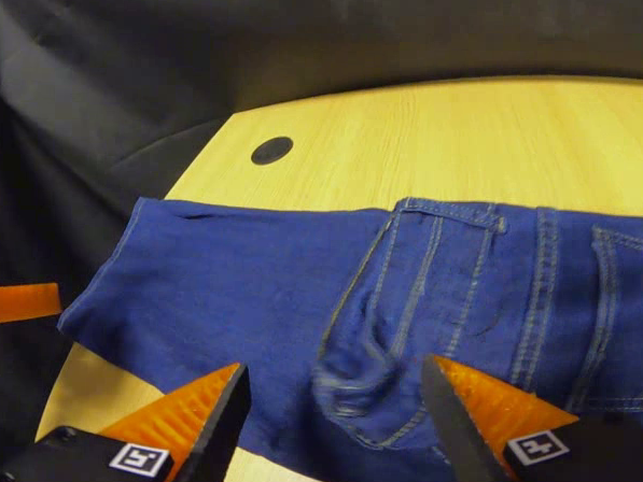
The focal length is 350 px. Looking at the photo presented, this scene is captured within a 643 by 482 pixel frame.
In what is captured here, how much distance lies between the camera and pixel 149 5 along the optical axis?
0.346 m

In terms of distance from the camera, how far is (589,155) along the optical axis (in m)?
0.258

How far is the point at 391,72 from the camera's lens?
42.0 centimetres

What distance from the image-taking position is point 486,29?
318mm

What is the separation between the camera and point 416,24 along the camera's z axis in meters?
0.341

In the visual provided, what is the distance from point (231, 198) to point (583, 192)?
38.8 centimetres

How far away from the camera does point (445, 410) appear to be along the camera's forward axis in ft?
0.372

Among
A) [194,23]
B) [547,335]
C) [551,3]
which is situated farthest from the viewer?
[194,23]

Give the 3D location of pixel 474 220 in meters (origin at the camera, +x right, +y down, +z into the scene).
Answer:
(0.103, -0.015, 0.217)

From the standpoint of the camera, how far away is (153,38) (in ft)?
1.315

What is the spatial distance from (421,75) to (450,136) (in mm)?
142

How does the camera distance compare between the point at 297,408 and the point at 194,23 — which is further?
the point at 194,23

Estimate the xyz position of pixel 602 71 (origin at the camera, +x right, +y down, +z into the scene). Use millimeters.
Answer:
(395, -263, 304)

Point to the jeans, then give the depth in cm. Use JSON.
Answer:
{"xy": [460, 312], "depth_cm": 18.8}

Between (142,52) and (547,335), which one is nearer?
(547,335)

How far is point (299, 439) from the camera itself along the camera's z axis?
0.579 feet

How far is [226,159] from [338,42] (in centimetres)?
25.0

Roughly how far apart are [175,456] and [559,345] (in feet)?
0.602
